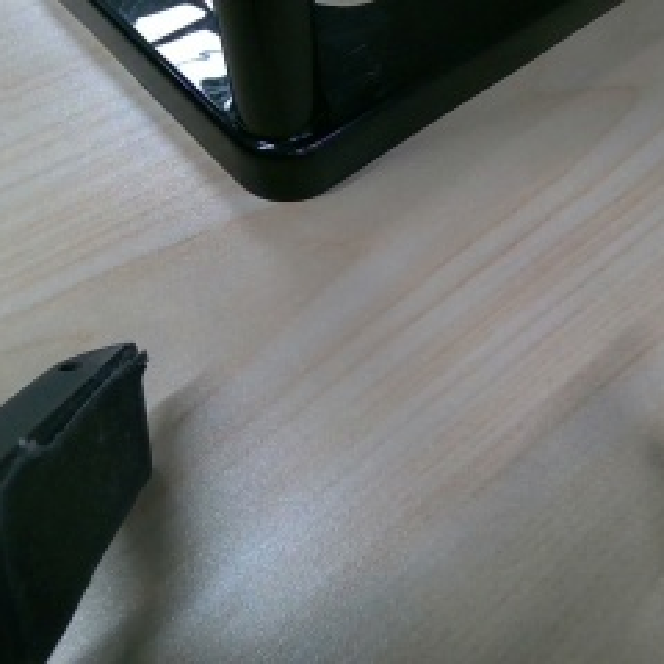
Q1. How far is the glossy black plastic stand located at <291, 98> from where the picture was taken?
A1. 109 millimetres

